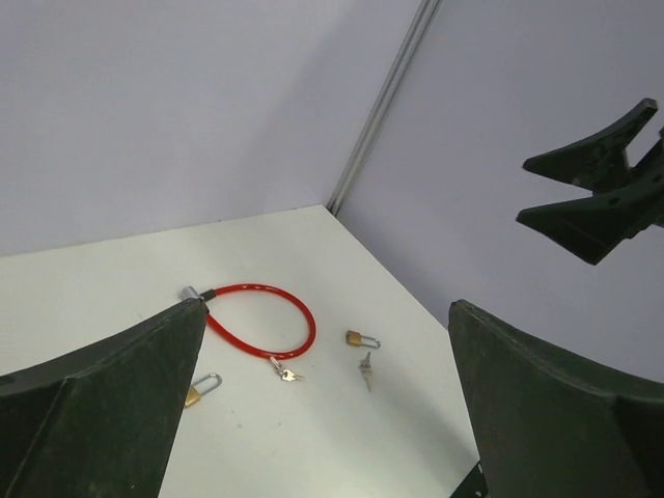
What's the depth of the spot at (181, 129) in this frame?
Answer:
0.689 metres
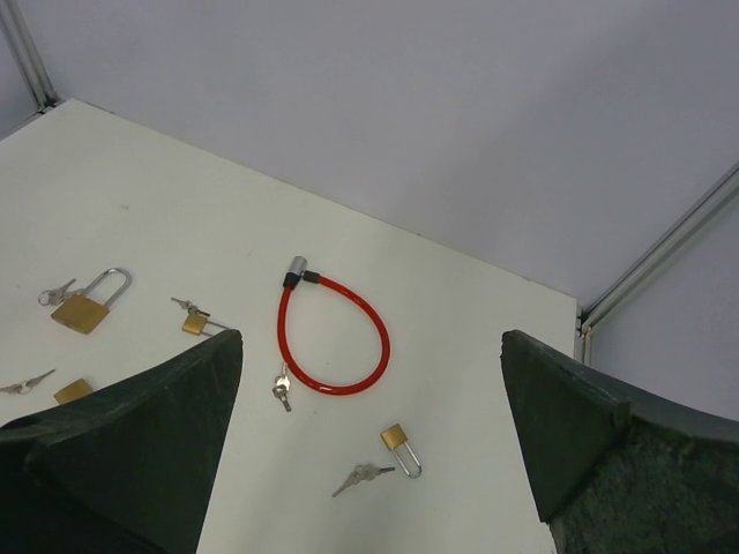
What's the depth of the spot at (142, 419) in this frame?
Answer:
0.086 metres
